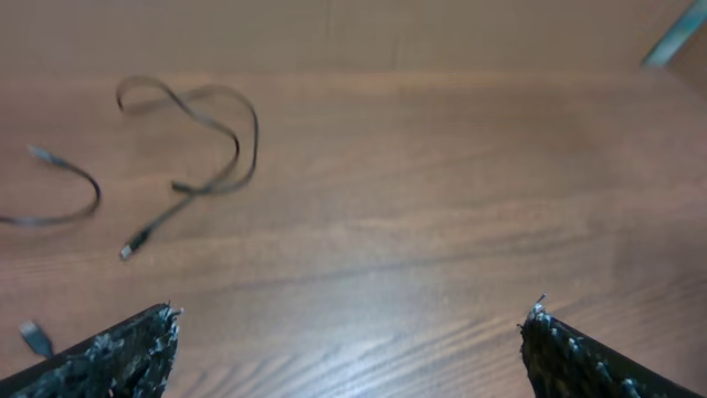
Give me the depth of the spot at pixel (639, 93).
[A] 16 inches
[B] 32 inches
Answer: [B]
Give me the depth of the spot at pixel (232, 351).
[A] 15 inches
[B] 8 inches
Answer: [A]
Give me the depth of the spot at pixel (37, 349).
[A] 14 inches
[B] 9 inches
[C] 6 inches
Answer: [A]
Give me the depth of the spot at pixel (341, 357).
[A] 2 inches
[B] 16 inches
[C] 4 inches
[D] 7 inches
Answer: [B]
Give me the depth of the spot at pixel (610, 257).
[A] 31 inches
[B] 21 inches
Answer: [B]
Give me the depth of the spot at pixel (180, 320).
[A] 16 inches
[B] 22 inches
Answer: [A]
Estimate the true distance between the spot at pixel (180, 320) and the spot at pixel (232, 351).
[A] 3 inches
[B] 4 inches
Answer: [A]
